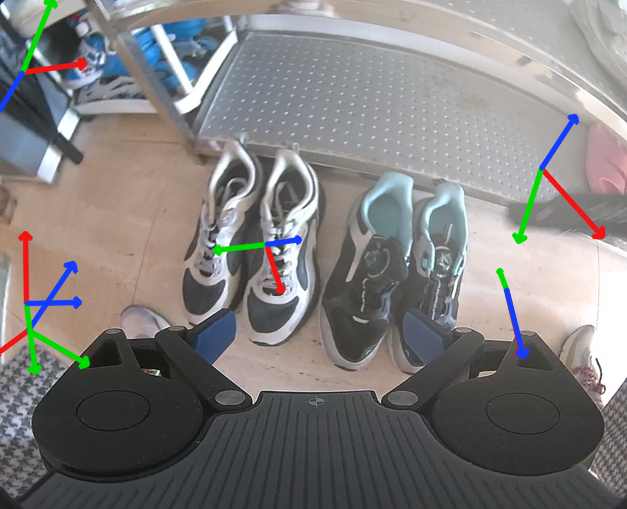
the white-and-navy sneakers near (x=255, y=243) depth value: 40.5 centimetres
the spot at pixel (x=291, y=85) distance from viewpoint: 45.1 centimetres
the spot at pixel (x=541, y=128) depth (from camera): 44.5 centimetres
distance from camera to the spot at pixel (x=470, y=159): 42.2 centimetres
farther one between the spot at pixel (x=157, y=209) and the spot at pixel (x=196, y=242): the spot at pixel (x=157, y=209)
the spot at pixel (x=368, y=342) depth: 35.8 centimetres
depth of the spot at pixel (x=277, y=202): 37.4 centimetres
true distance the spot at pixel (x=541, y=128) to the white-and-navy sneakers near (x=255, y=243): 60.6 centimetres
